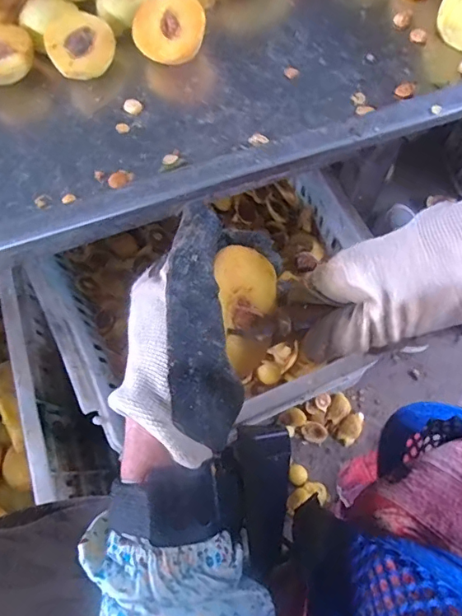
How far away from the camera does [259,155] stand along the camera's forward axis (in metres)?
0.372

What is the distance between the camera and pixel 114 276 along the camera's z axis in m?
0.629

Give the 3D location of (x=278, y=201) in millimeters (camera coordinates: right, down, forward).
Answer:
(65, -146, 655)

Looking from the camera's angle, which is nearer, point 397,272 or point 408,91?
point 397,272

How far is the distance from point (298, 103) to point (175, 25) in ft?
0.445

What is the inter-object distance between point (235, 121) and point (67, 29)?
184mm

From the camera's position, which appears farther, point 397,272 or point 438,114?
point 438,114

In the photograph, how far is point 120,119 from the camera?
0.456 m

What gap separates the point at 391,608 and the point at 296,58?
454mm

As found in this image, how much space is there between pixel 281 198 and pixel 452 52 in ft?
0.853

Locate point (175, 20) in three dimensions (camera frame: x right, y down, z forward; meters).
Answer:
(-0.052, -0.269, 0.447)

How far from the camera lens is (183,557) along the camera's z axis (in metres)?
0.220

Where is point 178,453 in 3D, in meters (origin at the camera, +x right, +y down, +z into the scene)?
(-0.025, 0.069, 0.225)

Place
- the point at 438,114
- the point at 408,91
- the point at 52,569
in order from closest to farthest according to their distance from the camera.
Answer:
the point at 52,569 → the point at 438,114 → the point at 408,91

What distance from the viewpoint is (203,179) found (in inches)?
14.47

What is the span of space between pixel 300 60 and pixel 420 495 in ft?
1.315

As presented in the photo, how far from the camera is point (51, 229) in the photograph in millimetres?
370

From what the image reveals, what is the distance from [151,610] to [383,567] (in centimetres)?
10.3

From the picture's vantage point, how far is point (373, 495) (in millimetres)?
262

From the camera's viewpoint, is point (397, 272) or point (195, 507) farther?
point (397, 272)

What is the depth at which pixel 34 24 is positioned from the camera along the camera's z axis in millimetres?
465

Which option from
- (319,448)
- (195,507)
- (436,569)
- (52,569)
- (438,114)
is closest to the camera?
(436,569)

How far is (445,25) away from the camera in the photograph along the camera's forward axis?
0.448 metres
